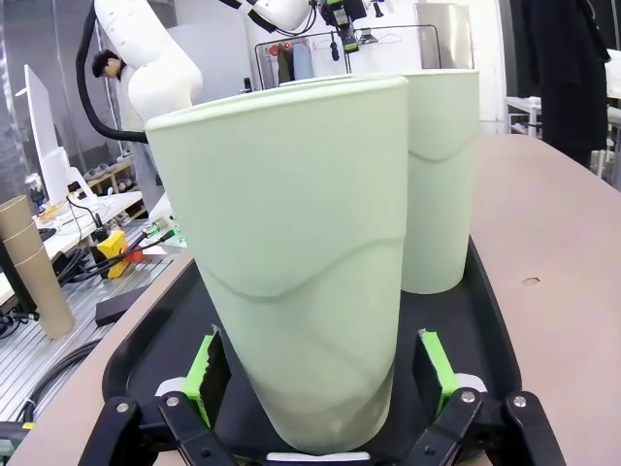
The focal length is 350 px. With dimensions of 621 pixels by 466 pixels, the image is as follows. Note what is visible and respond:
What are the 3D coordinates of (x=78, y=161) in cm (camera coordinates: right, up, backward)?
(-218.0, 74.4, -267.3)

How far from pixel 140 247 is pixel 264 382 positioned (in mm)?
644

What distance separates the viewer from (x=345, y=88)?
7.5cm

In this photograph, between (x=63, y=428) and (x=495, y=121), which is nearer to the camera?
(x=63, y=428)

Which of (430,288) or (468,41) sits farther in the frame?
(468,41)

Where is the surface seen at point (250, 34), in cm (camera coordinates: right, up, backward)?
(-73.0, 236.6, -348.5)

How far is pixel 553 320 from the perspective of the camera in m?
0.204

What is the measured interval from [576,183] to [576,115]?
1579 mm

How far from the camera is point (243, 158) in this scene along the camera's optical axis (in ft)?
0.253

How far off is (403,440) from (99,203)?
113.3cm

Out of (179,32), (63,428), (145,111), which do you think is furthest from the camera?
(179,32)

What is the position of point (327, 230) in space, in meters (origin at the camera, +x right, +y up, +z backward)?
(0.003, 0.003, -0.090)

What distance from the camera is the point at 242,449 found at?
0.516 feet

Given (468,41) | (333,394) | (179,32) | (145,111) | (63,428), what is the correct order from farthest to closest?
1. (179,32)
2. (468,41)
3. (145,111)
4. (63,428)
5. (333,394)

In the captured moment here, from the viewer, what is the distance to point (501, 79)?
3.323 metres

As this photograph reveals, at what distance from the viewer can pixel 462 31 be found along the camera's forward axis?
10.332 feet

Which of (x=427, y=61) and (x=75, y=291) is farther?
(x=427, y=61)

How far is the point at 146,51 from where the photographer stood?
568mm

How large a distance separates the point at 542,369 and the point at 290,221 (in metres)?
0.186

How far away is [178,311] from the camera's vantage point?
0.277 m

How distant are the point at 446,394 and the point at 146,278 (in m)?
0.668

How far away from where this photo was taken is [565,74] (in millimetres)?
1399

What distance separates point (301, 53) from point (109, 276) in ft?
11.415
